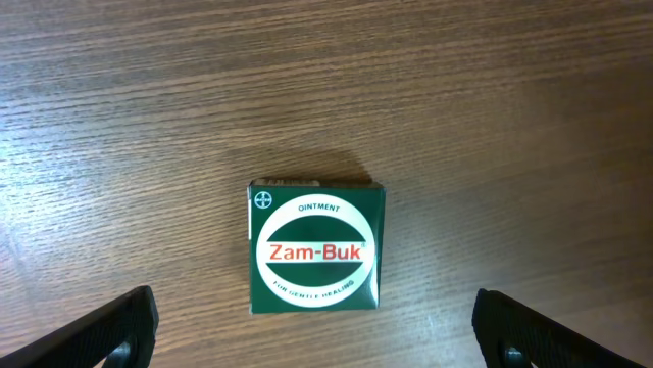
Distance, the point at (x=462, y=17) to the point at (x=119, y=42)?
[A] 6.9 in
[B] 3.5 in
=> A
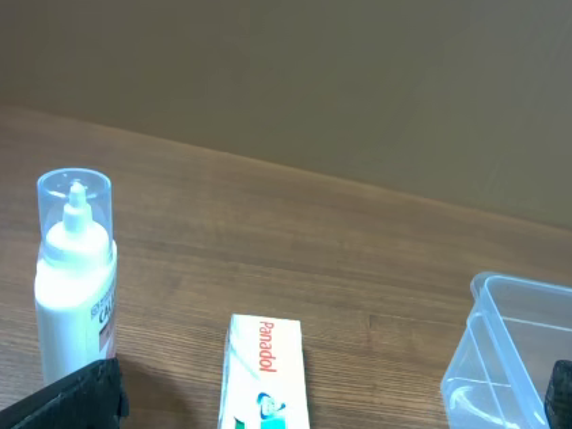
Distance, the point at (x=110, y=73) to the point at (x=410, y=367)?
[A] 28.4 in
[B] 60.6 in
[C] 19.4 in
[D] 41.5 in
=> C
